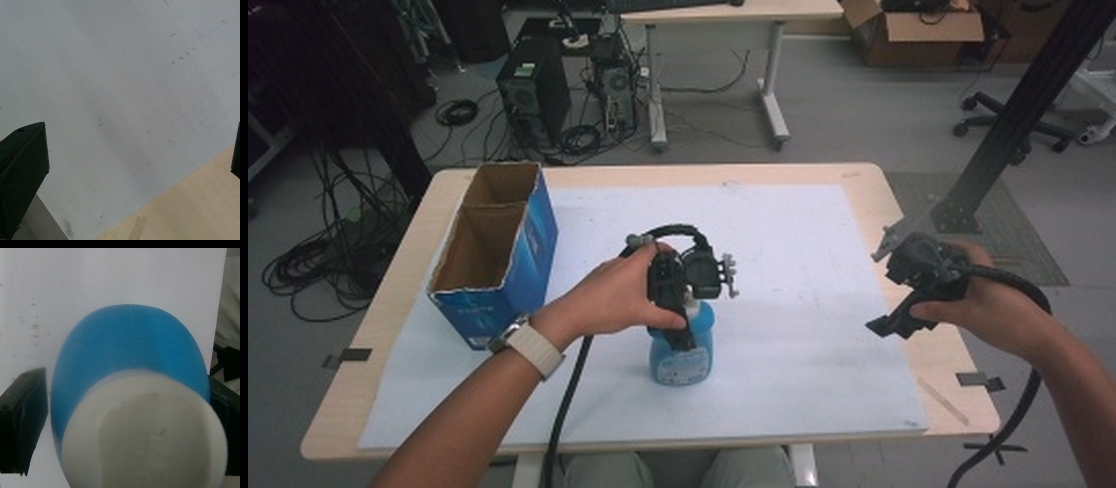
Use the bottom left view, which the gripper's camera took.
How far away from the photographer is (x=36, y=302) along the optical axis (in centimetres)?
21.6

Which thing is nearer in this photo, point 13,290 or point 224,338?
point 13,290

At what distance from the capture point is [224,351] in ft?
1.60

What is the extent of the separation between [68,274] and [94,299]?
0.04 metres

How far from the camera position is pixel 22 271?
0.21 metres

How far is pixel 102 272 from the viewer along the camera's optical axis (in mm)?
216

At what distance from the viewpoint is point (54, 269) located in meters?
0.21

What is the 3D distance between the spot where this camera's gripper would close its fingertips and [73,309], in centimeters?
13.2

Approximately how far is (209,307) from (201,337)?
0.03 metres

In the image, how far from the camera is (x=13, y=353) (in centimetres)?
22.1

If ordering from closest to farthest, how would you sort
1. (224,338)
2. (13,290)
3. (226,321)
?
(13,290) < (226,321) < (224,338)

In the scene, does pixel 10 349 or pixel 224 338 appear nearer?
pixel 10 349

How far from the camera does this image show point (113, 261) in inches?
8.50

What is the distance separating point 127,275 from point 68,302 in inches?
2.55

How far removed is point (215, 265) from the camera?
22.3 cm

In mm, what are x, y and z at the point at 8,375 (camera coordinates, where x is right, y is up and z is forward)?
(-122, -8, 223)

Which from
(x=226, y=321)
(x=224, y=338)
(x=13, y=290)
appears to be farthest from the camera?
(x=224, y=338)

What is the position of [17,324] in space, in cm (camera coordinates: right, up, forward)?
(-10.8, 4.6, 21.7)

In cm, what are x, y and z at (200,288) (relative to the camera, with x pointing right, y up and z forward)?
(7.8, 7.8, 22.6)

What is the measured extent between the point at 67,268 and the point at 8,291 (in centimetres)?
6.6

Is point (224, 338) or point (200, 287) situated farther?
point (224, 338)

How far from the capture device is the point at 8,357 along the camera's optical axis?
0.22 m

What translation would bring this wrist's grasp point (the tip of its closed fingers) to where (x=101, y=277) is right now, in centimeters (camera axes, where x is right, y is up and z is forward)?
(-1.3, 9.8, 10.3)

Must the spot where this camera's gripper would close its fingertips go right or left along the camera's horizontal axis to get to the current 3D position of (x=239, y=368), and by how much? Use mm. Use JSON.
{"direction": "right", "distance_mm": 249}

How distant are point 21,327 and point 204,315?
0.19 meters
